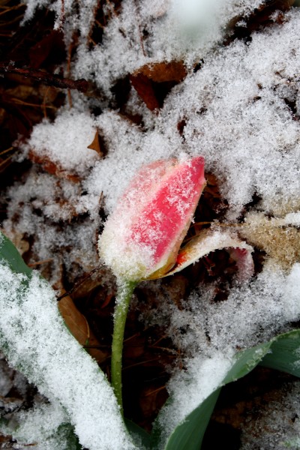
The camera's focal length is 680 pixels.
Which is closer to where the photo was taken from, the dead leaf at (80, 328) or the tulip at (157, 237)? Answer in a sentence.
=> Between the dead leaf at (80, 328) and the tulip at (157, 237), the lens is nearest to the tulip.
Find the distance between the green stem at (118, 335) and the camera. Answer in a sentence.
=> Relative to the camera, the green stem at (118, 335) sits at a depth of 28.9 centimetres.
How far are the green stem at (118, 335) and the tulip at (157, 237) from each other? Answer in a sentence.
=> Measured in 3D, the distance from the green stem at (118, 335) to the tulip at (157, 237) is 4.8 centimetres.
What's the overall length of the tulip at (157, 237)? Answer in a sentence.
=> Measured end to end, the tulip at (157, 237) is approximately 10.7 centimetres.
